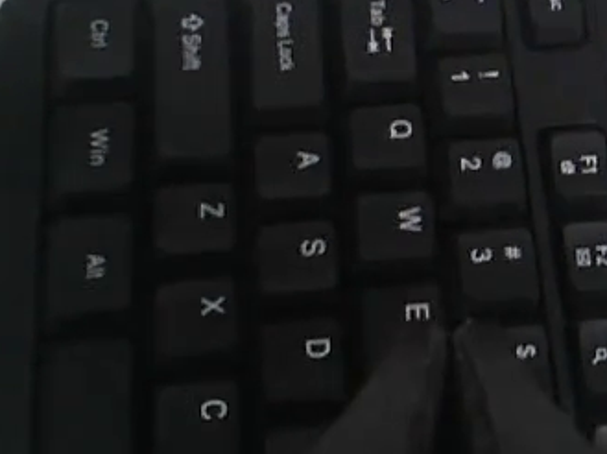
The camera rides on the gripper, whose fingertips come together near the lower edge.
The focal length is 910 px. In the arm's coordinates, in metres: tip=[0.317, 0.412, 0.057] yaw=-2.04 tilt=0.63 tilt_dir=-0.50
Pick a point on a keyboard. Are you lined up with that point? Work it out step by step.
Keyboard: pixel (238, 172)
Spot straight below the gripper: (428, 436)
Offset right in the image: about -0.039 m
Offset up in the image: about 0.050 m
Image right, in the arm's axes = (cos(yaw), sin(yaw)) = (cos(-2.04), sin(-2.04)) = (-0.452, -0.892)
Image up, in the arm's axes = (-sin(yaw), cos(yaw)) = (0.892, -0.452)
Move = offset right * image right + offset up * image up = -0.039 * (-0.452, -0.892) + 0.050 * (0.892, -0.452) = (0.062, 0.012) m
Target = tip + move = (0.317, 0.412) + (0.062, 0.012) = (0.379, 0.424) m
Distance to move = sqrt(0.062^2 + 0.012^2) = 0.063 m
Lined up (within 0.02 m)? 0.063 >= 0.02, so no
